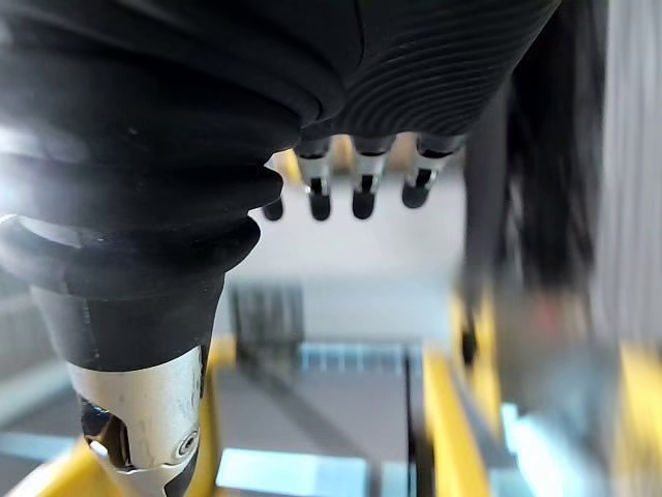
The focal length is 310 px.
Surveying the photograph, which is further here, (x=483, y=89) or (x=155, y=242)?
(x=483, y=89)

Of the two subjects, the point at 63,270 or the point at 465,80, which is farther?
the point at 465,80

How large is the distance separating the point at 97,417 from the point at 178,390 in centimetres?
1.5

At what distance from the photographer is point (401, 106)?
7.9 cm

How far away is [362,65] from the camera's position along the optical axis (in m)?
0.06

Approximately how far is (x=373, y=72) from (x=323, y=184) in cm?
10.2

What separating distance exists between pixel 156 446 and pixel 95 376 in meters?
0.02

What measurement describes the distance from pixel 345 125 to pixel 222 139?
47 millimetres

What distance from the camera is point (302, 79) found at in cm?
5.3

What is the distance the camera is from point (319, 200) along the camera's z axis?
17.5cm

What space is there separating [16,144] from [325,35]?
4.8cm

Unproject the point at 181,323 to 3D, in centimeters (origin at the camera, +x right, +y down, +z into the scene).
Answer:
(-2.7, 1.2, 6.0)

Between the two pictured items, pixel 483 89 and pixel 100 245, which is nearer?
pixel 100 245

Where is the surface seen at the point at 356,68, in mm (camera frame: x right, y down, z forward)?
(7, -38, 62)

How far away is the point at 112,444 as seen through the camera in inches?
2.51

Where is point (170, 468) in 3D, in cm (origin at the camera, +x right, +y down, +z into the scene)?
(-3.5, 4.7, 7.1)

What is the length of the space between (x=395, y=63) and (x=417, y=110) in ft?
0.06

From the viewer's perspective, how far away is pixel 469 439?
54.1 cm

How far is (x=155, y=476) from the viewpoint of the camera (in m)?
0.07

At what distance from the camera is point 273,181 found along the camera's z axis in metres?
0.07

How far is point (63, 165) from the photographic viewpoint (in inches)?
1.71
